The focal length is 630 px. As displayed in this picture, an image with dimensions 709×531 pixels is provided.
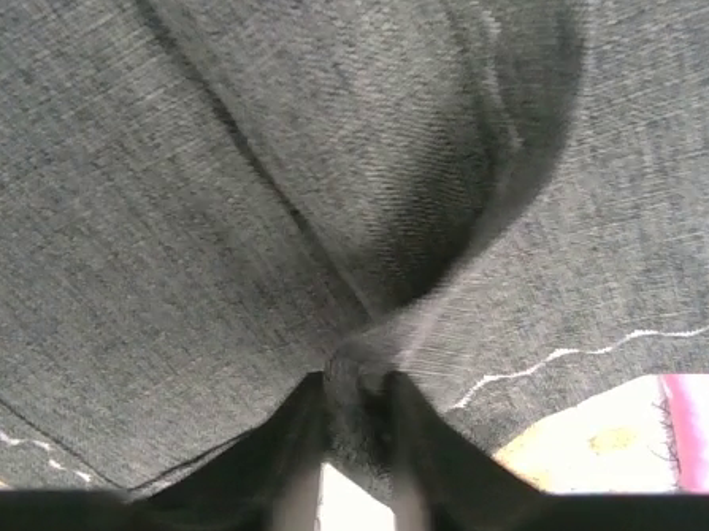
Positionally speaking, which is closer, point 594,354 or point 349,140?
point 349,140

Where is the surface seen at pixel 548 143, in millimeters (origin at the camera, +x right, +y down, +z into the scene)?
(41, -25, 132)

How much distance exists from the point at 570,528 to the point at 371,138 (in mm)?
105

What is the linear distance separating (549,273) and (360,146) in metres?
0.06

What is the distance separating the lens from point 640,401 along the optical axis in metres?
0.22

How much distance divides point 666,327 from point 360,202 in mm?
88

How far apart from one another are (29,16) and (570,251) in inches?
4.79

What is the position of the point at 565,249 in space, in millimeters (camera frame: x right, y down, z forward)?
(51, -4, 151)

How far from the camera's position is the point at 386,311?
15.8 cm

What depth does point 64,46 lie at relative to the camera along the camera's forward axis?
111 millimetres

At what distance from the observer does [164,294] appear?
5.82 inches

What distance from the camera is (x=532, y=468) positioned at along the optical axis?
0.23m

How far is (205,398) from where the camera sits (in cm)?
17.2

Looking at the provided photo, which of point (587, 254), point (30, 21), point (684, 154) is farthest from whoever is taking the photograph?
point (587, 254)

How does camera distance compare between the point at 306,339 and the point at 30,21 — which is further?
the point at 306,339

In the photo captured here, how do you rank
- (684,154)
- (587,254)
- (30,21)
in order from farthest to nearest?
(587,254) → (684,154) → (30,21)

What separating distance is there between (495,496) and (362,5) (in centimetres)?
8.7

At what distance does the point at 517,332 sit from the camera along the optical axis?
16.7 centimetres

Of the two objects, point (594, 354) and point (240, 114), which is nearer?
point (240, 114)

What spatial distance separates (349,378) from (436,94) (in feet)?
0.21

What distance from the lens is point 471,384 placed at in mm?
178

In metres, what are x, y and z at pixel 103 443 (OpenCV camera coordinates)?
(-0.071, 0.050, 0.174)

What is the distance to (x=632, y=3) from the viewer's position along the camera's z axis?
0.12 m
